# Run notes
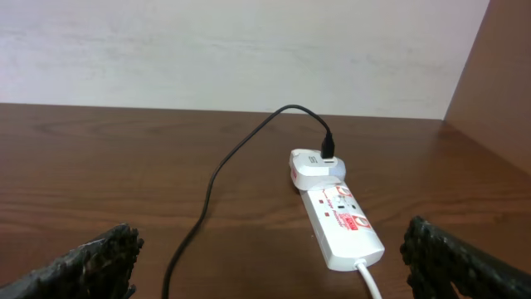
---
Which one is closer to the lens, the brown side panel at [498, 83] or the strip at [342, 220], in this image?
the strip

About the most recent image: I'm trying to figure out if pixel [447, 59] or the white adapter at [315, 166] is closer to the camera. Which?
the white adapter at [315, 166]

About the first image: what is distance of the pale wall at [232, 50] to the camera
55.4 cm

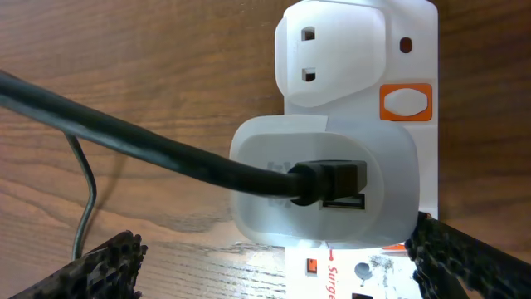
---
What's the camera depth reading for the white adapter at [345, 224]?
8.9 cm

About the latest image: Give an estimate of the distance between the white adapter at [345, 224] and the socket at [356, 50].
7.1 cm

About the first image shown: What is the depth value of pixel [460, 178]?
46.3 cm

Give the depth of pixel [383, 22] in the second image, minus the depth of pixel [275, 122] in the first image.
-48.2 cm

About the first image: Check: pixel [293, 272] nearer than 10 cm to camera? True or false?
false

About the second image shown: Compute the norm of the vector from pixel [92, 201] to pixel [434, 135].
23.0 cm

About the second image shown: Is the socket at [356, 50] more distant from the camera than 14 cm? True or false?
false

